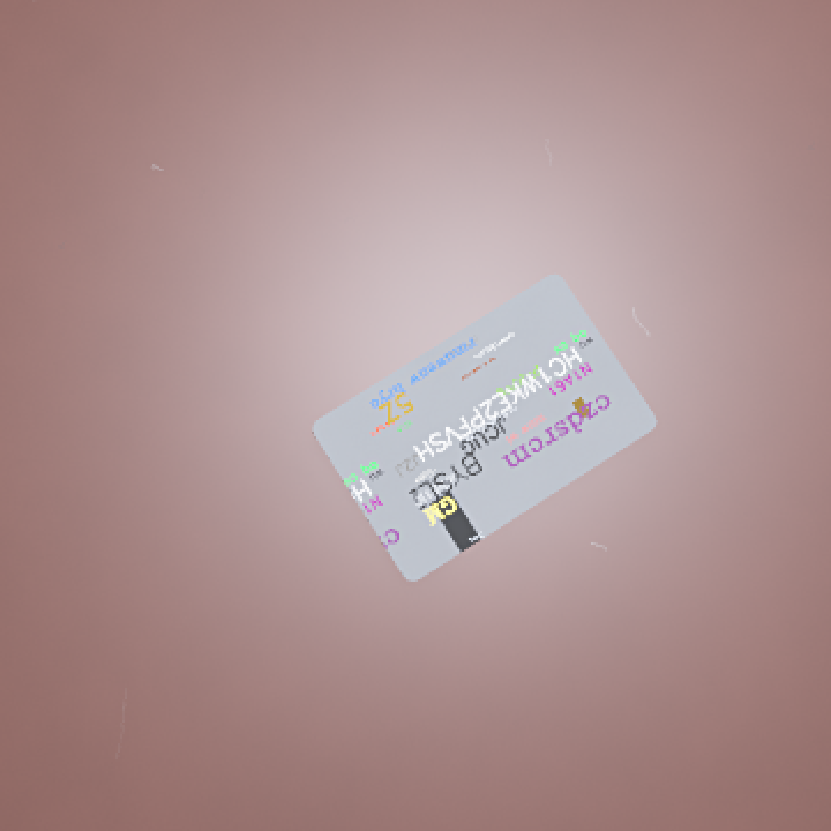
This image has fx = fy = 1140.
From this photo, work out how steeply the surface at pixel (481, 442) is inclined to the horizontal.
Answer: 0°
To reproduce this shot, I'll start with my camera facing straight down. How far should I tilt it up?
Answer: 8°
